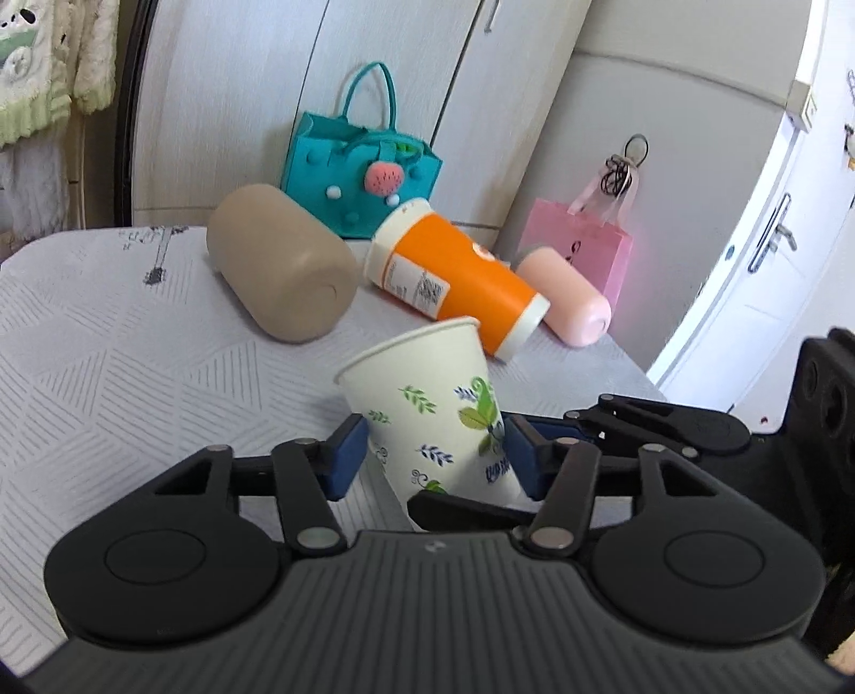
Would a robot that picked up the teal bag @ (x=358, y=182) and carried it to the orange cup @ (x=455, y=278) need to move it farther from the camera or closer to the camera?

closer

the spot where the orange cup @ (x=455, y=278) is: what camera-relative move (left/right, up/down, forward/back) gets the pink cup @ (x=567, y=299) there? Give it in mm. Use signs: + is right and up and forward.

[-110, 9, -71]

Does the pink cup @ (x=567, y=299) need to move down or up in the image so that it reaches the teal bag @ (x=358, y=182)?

up

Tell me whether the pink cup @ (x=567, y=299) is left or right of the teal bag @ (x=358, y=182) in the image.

right

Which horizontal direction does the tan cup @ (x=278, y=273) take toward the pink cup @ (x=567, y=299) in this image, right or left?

right

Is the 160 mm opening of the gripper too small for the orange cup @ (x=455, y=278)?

No

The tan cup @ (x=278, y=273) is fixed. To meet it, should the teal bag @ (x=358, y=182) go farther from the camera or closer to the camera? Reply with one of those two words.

closer

